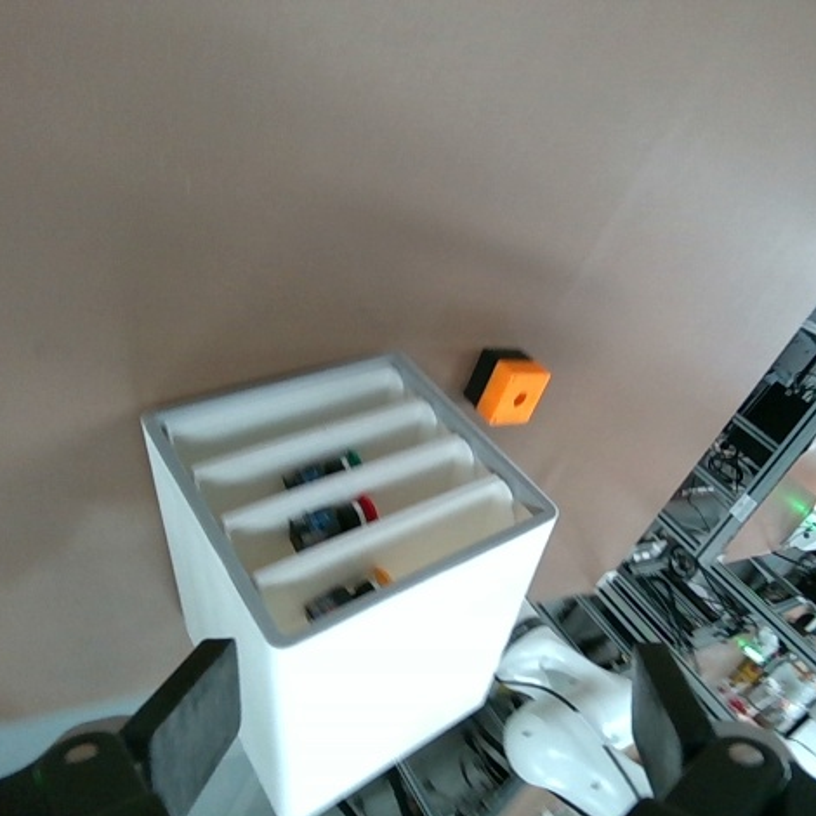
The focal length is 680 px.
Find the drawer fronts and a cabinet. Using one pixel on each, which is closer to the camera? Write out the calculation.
Drawer fronts: at (433, 704), depth: about 70.9 cm
Cabinet: at (377, 677), depth: about 59.1 cm
Compare the depths: 59.1 < 70.9
Closer: cabinet
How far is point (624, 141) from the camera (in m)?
0.796
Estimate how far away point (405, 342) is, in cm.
78.7
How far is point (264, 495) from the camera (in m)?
0.669
